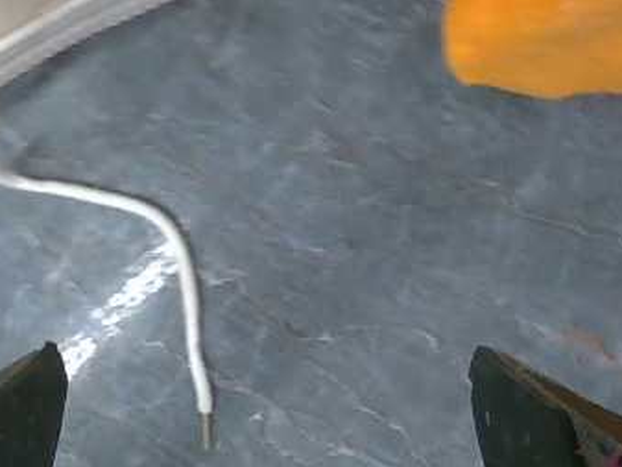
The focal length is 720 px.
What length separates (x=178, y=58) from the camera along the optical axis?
0.265 m

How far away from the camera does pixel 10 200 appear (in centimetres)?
27.4

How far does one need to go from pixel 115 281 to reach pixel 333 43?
0.125 meters

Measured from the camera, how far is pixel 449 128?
279mm

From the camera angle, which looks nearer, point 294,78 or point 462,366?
point 294,78

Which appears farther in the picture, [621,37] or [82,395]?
[82,395]

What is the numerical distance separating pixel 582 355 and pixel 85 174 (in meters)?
0.218

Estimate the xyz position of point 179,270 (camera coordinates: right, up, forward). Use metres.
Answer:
(-0.052, -0.015, 0.286)

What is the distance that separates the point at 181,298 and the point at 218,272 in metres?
0.019

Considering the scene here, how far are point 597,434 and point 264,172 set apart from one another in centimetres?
19.6

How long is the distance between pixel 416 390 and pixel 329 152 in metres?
0.110

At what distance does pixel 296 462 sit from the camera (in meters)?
0.315

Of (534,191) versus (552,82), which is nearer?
(552,82)

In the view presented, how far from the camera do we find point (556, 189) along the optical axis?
29.0cm

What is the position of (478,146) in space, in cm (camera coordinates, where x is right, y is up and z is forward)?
(6.4, 3.3, 28.2)

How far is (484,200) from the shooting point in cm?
28.8

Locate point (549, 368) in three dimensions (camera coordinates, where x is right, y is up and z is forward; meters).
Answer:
(0.102, -0.058, 0.311)

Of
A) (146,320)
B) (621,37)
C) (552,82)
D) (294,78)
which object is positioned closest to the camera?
(621,37)

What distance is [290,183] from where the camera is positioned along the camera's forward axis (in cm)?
28.1

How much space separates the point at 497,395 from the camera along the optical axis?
134 millimetres

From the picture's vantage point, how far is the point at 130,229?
28.1 centimetres

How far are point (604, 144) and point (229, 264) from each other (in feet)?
0.503

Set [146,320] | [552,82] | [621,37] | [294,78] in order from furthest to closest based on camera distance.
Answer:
[146,320] → [294,78] → [552,82] → [621,37]
